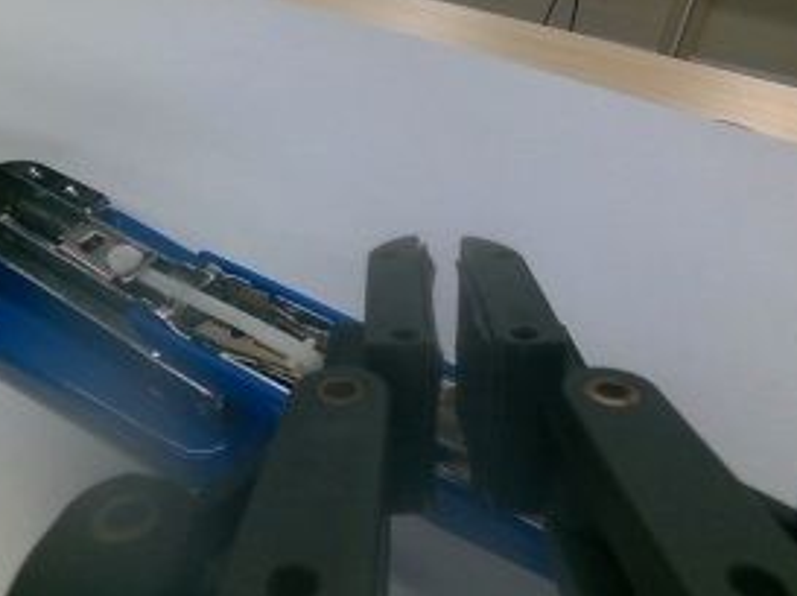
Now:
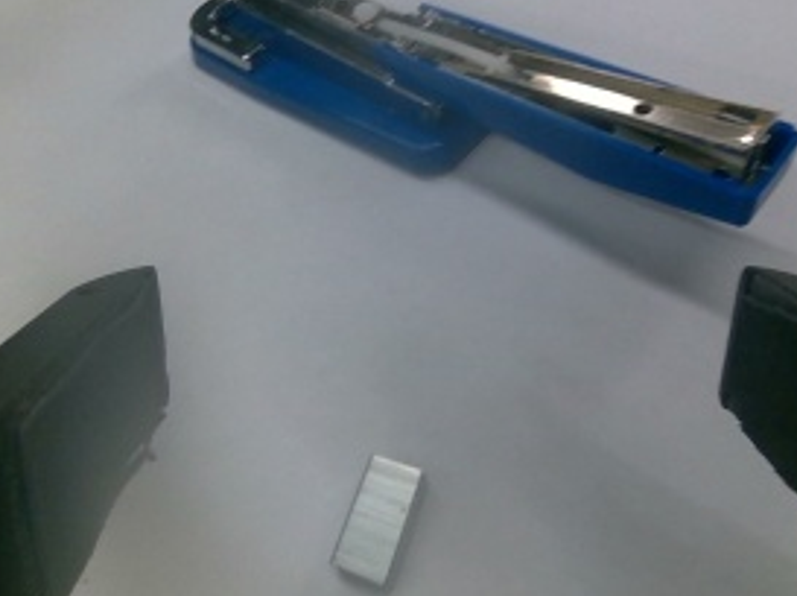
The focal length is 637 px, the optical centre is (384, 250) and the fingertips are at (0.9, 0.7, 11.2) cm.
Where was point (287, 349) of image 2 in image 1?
out of view
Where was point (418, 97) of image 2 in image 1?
[192, 381]
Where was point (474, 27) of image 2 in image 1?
[269, 293]
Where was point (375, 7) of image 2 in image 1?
[137, 251]
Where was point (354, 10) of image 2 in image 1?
[110, 252]
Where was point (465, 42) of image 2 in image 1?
[257, 314]
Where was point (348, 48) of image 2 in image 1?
[97, 303]
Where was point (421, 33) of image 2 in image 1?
[198, 295]
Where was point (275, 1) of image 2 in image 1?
out of view
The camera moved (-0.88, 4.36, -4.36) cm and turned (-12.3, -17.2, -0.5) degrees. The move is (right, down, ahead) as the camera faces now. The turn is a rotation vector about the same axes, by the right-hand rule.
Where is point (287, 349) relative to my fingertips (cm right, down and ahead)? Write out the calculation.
Same point in image 1: out of view, so can't triangulate
Depth by eye: about 17.2 cm
Right of the camera = (x - centre x) * depth / focal length = (287 - 384) * 17.2 / 637 = -2.6 cm
Down from the camera = (y - centre y) * depth / focal length = (349 - 250) * 17.2 / 637 = 2.7 cm
From the fingertips = (right, down, depth) - fingertips = (-2.6, 2.7, 17.2) - (0.9, 0.7, 11.2) = (-3.5, 2.0, 6.0) cm
Between the fingers? no
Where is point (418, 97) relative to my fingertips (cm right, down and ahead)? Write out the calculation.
Same point in image 1: (192, 381)
Lens distortion: small
With the camera's turn undone = (192, 381) rotated by (12.3, 17.2, 0.5) degrees = (391, 238)
Parallax in y = 238 - 97 = 141 px
Pixels from centre = 238 - 250 = -12 px
Depth = (focal length * move down - pixels from centre * move ahead) / parallax = (637 * 4.36 - (-12) * (-4.36)) / 141 = (2777.32 - 52.32) / 141 = 2725 / 141 = 19.3 cm
Right of the camera = (x - centre x) * depth / focal length = (418 - 384) * 19.3 / 637 = 1.0 cm
Down from the camera = (y - centre y) * depth / focal length = (97 - 250) * 19.3 / 637 = -4.6 cm
From the fingertips = (right, down, depth) - fingertips = (1.0, -4.6, 19.3) - (0.9, 0.7, 11.2) = (0.1, -5.3, 8.1) cm
Between the fingers? no
